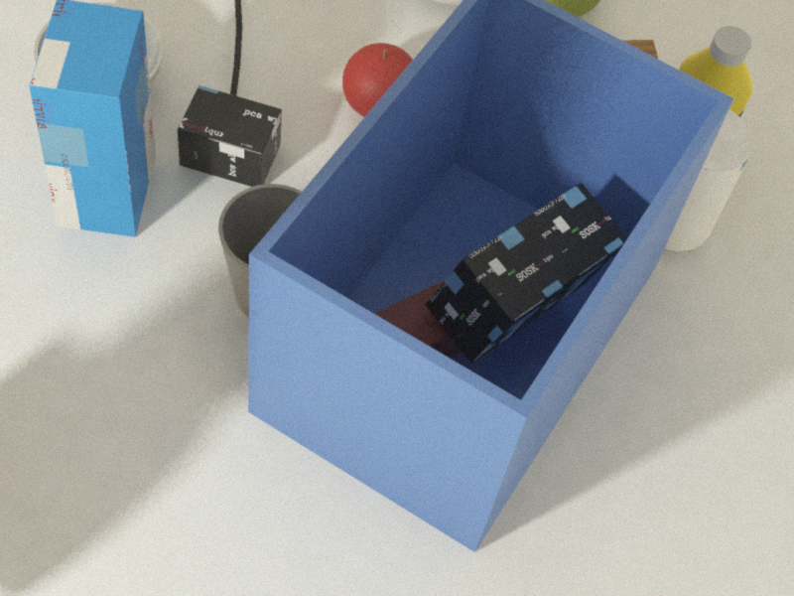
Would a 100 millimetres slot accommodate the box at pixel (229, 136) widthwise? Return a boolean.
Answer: true
